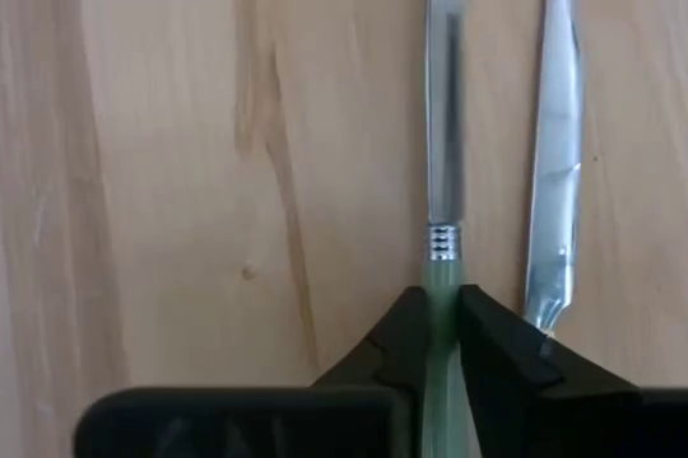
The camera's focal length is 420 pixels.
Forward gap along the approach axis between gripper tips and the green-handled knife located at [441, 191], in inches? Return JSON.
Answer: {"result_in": 0.3}
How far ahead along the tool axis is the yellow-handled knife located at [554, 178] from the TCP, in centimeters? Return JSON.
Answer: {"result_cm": 1.5}
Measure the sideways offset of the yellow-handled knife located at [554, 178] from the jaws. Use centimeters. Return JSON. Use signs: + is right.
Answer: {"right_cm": 3.2}
